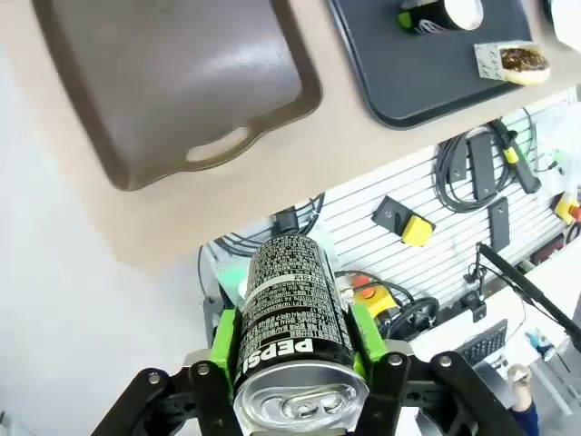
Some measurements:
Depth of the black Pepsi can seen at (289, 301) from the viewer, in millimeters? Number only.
128

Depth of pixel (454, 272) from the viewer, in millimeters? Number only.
797

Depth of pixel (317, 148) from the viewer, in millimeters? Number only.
423

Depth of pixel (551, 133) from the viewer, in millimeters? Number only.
638

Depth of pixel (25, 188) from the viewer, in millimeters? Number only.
1078

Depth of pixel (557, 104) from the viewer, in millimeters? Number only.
618

